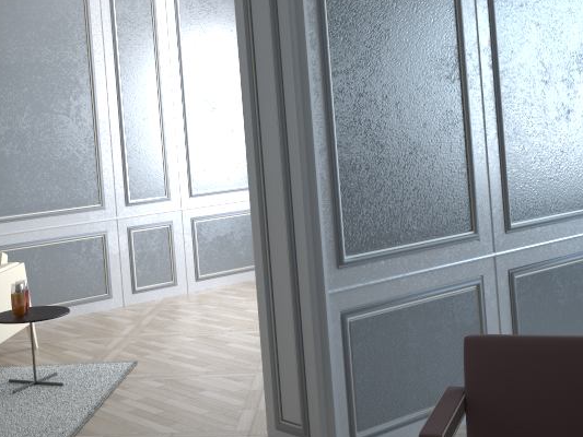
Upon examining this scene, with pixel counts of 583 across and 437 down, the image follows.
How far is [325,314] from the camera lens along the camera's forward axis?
359 centimetres

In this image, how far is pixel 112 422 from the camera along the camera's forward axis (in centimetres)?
443

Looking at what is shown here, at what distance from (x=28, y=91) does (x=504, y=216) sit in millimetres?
3758

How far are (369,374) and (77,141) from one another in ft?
12.6

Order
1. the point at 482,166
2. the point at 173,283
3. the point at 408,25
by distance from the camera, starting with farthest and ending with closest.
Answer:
the point at 173,283 > the point at 482,166 > the point at 408,25

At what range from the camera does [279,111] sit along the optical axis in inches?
140

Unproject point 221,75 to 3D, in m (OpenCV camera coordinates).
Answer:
(-0.57, -1.16, 7.79)

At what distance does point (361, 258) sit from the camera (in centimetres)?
369

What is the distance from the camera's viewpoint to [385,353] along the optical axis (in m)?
3.81

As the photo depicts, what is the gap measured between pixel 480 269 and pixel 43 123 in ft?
12.2

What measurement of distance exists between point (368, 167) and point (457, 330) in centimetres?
84

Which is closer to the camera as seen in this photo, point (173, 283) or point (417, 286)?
point (417, 286)

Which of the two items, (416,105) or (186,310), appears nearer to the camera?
(416,105)

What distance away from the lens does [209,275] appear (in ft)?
25.4

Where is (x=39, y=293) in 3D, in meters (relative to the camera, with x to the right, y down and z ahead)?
(-1.77, 0.53, 6.79)

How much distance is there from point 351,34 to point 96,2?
3848 mm

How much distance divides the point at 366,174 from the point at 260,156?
409 mm

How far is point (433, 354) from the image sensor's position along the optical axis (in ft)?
13.1

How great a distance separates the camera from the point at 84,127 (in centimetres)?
698

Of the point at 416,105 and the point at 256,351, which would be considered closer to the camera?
the point at 416,105

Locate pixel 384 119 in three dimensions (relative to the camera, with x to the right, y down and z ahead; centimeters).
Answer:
(36, -38, 378)

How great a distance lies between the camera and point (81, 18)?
6920 mm

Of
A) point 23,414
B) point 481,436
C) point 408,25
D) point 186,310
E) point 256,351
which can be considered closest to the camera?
point 481,436
